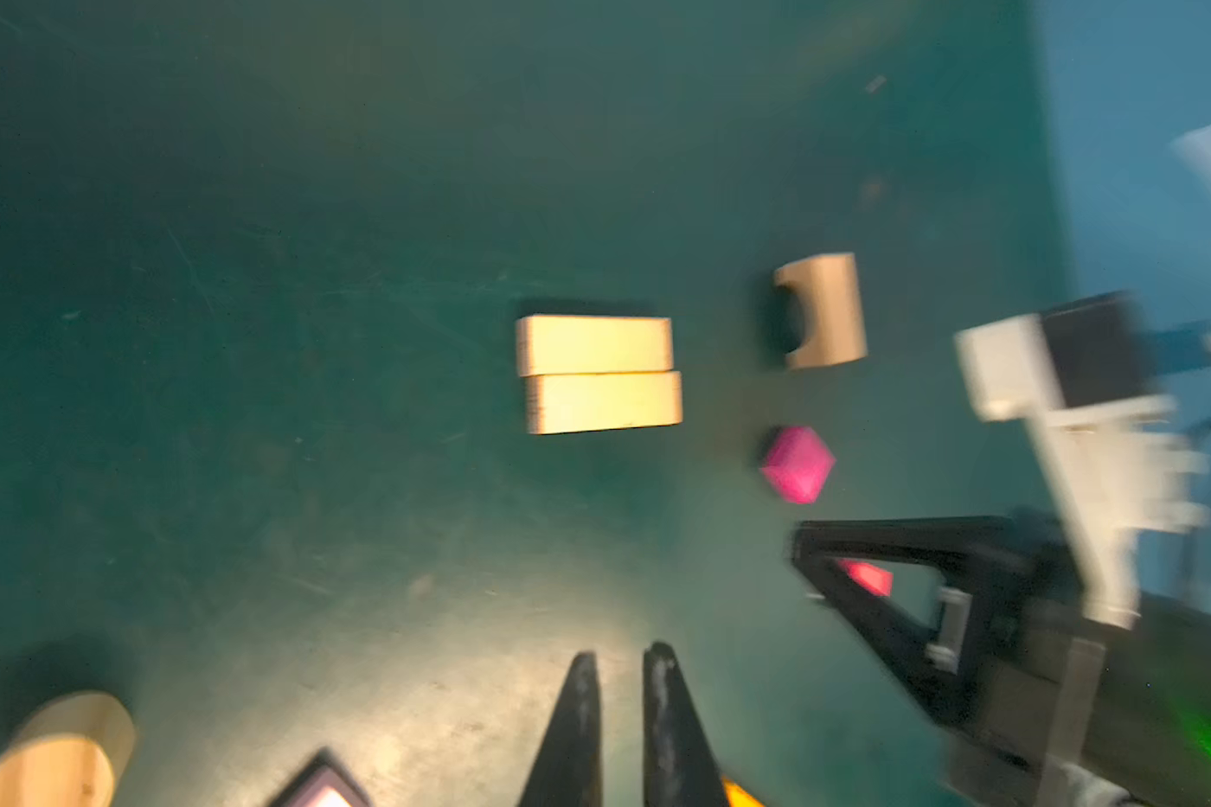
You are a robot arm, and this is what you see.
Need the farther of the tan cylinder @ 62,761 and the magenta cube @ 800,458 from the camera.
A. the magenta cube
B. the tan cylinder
A
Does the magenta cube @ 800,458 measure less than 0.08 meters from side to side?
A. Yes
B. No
A
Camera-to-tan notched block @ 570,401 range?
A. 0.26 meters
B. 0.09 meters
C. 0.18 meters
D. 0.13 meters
A
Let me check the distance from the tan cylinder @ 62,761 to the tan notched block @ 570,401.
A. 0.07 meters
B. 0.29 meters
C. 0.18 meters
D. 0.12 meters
C
